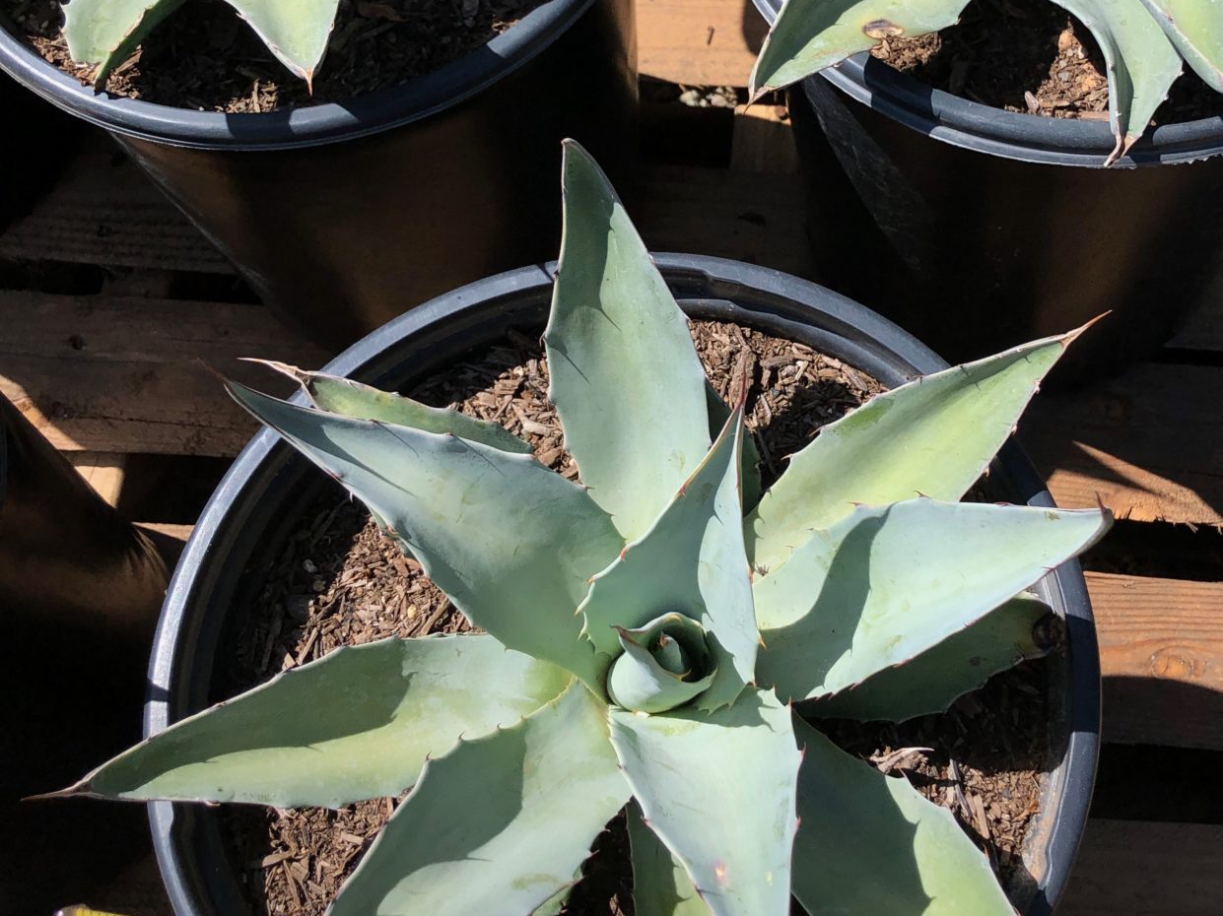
Q1. Say which is nearer to the lens: the black plastic nursery pot at pixel (291,496) or the agave plant at pixel (660,668).
A1. The agave plant.

Q2. Work out how far the agave leaf at pixel (338,724) is from the camera's viewpoint. No need to be exact. Don't use digits.
A2. Forty-two centimetres.

